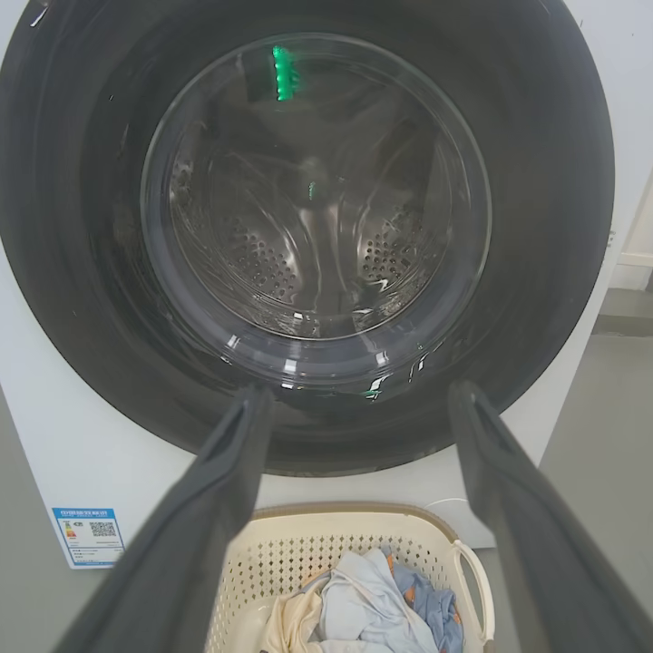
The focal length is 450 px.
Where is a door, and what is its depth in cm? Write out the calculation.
Pixel: (65, 227)
Opposite edges: (1, 238), (606, 238)
Span in pixels = 606 − 1 = 605 px
Actual span ≈ 45.6 cm
Distance = focal length × actual span / span in pixels = 450 × 45.6 / 605 = 33.9 cm
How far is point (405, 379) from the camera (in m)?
0.452
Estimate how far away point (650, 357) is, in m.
1.208
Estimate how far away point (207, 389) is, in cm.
41.9
